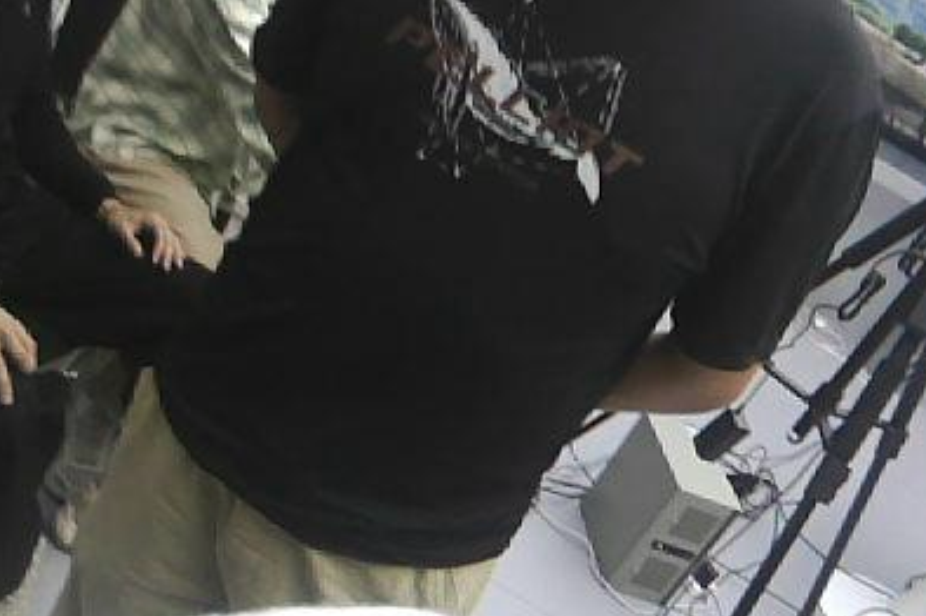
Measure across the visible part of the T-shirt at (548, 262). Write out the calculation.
Real span ≈ 45.9 cm
Opposite edges: (224, 262), (823, 262)
Span in pixels = 823 − 224 = 599 px
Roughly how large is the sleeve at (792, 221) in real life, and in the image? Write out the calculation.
Real span ≈ 22.3 cm
Opposite edges: (699, 363), (878, 92)
Span in pixels = √((878 − 699)² + (363 − 92)²) = 325 px
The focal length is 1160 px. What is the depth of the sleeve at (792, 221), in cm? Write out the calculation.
Distance = focal length × real span / span in pixels = 1160 × 22.3 / 325 = 79.6 cm
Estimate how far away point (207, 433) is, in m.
0.977
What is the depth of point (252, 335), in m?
0.914
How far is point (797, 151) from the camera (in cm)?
78.4
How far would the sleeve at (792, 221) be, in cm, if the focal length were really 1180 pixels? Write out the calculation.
Distance = focal length × real span / span in pixels = 1180 × 22.3 / 325 = 81.0 cm
